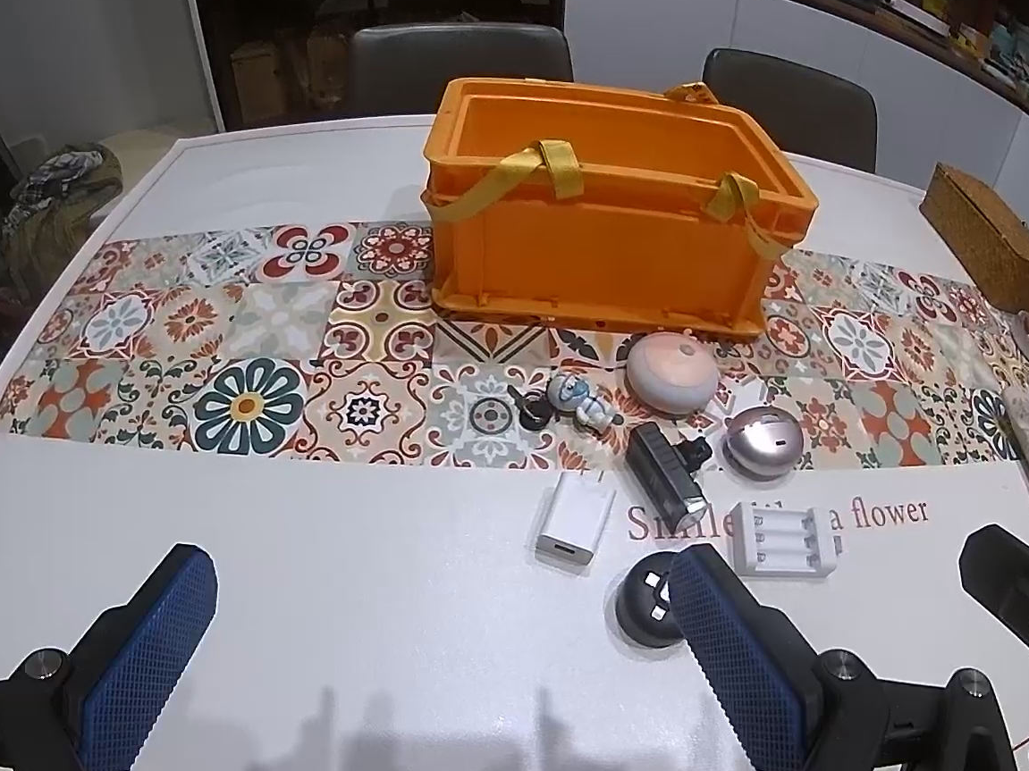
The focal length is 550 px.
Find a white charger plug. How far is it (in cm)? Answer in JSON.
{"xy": [575, 529], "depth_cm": 31.1}
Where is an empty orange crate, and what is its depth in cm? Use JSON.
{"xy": [615, 234], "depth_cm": 37.4}
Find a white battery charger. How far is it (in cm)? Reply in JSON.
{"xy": [785, 540], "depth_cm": 30.9}
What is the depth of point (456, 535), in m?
0.335
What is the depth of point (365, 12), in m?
1.150
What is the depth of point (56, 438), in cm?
39.2
